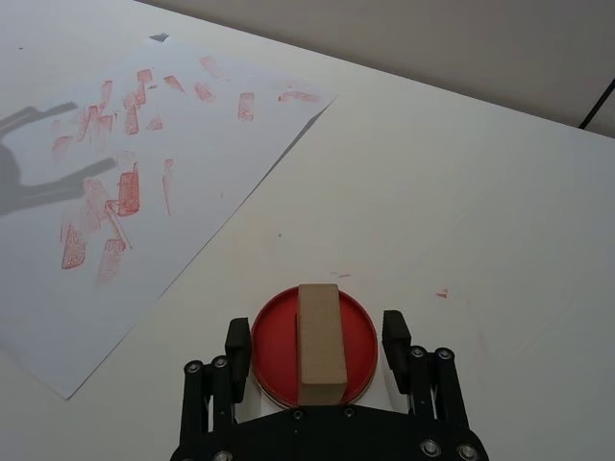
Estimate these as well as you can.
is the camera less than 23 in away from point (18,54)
yep
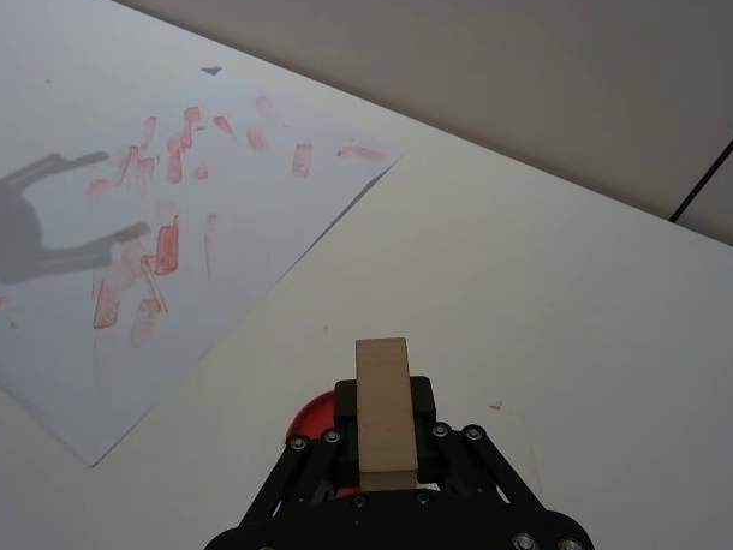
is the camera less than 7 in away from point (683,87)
nope
